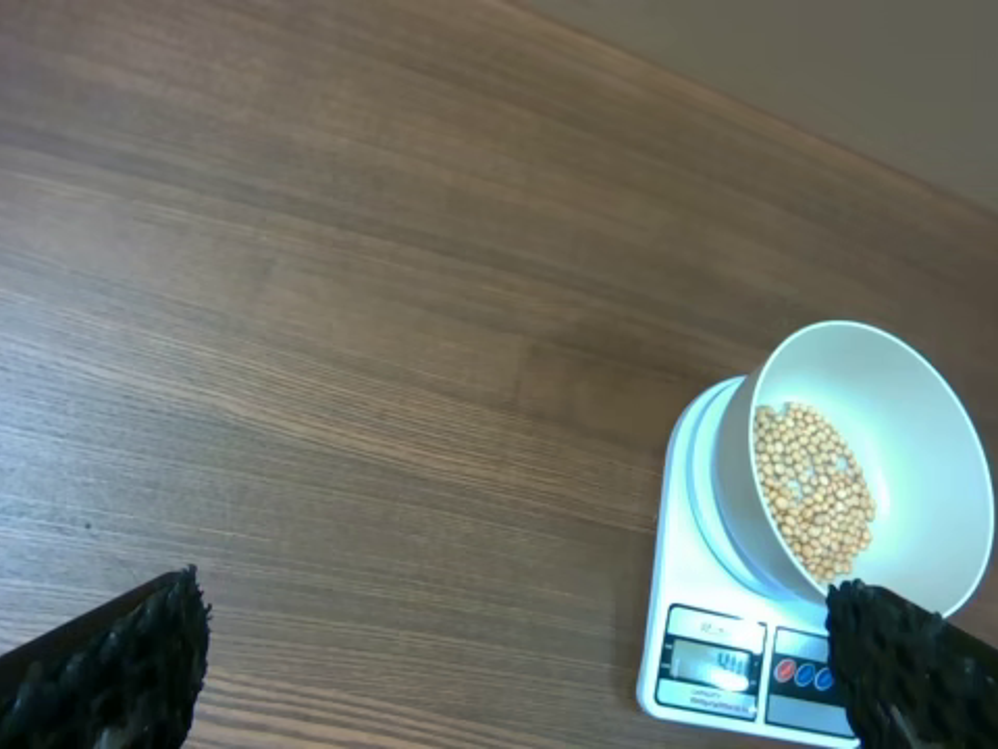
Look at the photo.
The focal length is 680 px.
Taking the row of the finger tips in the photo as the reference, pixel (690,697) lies below it.
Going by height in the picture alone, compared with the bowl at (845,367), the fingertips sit lower.
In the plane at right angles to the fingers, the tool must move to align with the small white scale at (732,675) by 11.4 centimeters to the right and 25.2 centimeters down.
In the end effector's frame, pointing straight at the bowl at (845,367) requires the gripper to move down.
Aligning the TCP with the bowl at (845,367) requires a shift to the right.
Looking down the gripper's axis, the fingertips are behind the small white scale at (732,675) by 20.1 centimeters.
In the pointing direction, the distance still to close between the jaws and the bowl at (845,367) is 30.6 centimeters.
